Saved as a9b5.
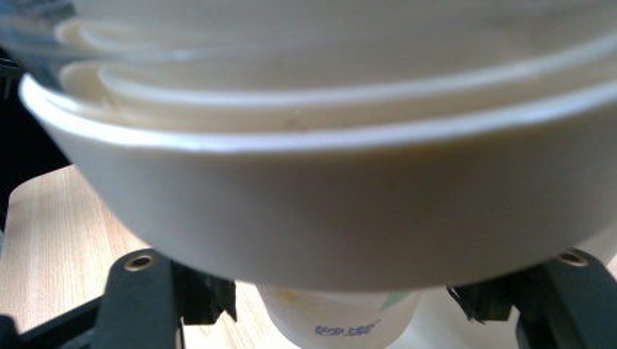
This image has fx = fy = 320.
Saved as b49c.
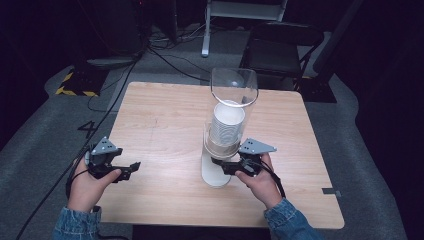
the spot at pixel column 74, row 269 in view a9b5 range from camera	10.0 inches.
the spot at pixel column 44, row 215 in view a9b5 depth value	12.4 inches.
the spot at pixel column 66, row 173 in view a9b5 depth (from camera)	14.7 inches.
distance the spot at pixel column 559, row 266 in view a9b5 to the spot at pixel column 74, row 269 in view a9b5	12.3 inches.
